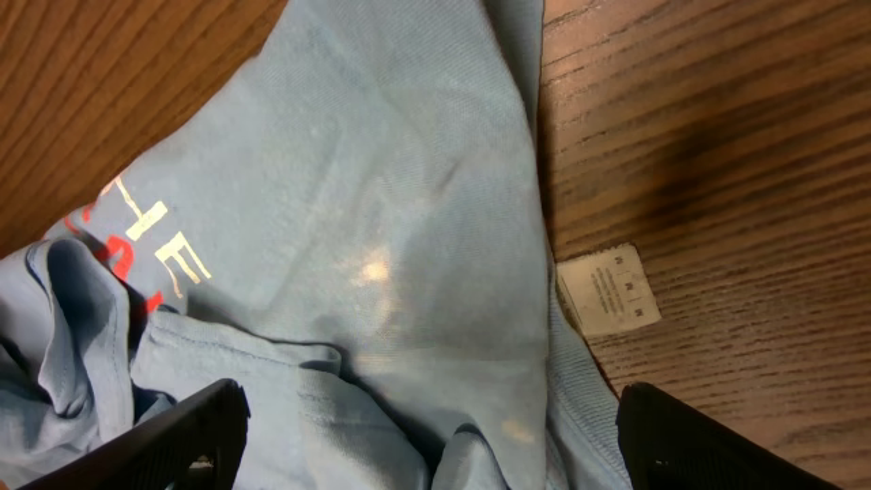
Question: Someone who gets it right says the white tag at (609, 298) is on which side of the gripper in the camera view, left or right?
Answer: right

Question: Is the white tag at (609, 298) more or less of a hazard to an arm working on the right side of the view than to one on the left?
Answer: more

